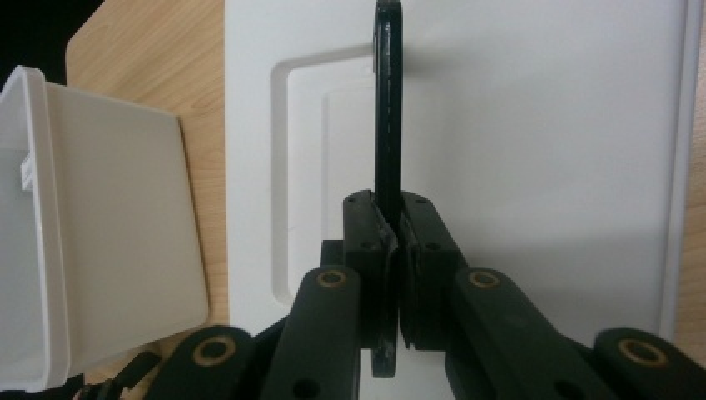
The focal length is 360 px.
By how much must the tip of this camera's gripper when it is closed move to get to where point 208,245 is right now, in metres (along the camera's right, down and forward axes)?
(-0.146, 0.038, 0.234)

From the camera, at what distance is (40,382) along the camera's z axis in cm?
24.0

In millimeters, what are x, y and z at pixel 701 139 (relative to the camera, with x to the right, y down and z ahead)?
(149, -26, 154)

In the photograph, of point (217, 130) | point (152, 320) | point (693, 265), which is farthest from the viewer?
point (217, 130)

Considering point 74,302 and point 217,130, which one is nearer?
point 74,302

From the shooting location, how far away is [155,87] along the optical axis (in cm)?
40.4

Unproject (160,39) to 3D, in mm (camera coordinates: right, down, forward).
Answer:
(-213, -178, 399)

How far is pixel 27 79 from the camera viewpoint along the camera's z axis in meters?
0.26

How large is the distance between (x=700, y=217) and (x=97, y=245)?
1.196 ft

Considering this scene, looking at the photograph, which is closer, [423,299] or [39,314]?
[423,299]

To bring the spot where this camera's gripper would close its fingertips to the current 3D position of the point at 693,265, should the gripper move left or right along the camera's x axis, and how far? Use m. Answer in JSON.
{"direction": "right", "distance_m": 0.141}

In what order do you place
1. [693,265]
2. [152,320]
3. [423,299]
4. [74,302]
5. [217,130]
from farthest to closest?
[217,130]
[152,320]
[74,302]
[693,265]
[423,299]

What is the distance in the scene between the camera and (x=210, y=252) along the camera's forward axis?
1.133 feet

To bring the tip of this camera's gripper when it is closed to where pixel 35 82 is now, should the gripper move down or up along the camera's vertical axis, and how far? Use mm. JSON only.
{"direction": "up", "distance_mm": 93}

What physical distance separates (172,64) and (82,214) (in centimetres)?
19.4

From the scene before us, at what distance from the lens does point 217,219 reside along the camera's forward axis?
1.111ft

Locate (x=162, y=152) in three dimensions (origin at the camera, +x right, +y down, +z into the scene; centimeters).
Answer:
(-18.2, -4.5, 34.4)

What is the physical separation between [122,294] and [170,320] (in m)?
0.05

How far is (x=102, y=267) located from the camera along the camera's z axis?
27.1cm

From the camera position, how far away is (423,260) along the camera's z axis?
75mm

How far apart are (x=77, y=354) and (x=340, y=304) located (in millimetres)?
270

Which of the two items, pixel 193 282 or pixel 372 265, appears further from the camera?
pixel 193 282

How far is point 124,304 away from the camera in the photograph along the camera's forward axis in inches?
10.93

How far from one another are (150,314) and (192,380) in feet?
0.95

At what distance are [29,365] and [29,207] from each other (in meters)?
0.16

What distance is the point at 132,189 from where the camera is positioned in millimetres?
309

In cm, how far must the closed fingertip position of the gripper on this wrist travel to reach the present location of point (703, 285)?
15.3
